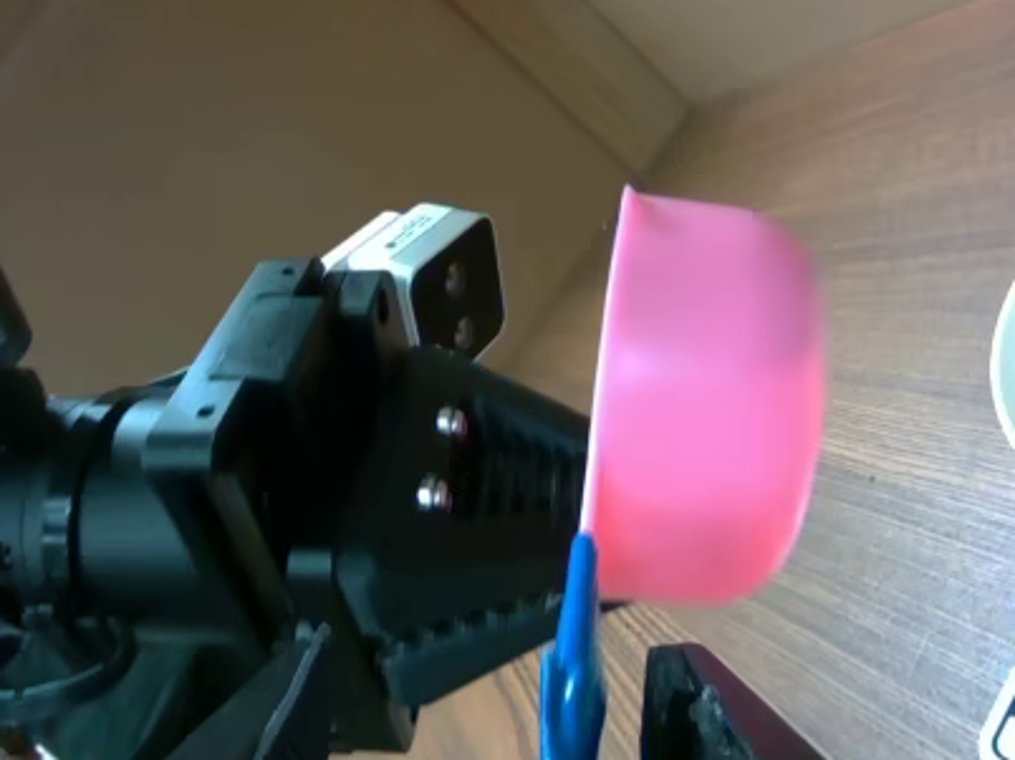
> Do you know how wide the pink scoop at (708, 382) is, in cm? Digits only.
3.4
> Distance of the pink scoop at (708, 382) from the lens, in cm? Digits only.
12.0
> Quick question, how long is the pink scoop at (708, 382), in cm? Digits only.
6.5
